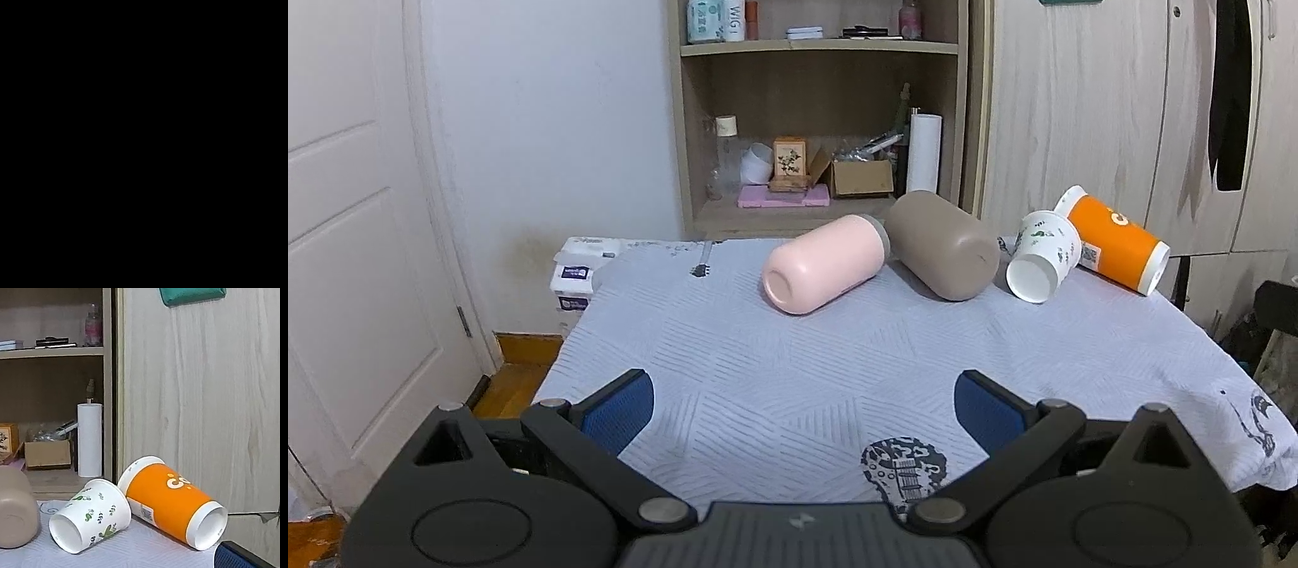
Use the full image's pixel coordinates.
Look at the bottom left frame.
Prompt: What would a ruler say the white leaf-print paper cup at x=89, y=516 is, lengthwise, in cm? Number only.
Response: 10.0

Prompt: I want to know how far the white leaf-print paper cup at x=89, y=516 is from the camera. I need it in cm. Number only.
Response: 41.2

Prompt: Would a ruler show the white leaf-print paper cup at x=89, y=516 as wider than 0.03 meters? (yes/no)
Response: Yes.

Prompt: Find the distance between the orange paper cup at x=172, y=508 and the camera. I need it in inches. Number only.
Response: 17.0

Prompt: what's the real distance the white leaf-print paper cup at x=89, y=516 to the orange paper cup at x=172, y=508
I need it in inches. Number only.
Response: 4.0

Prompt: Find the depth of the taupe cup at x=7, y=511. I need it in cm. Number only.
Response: 40.8

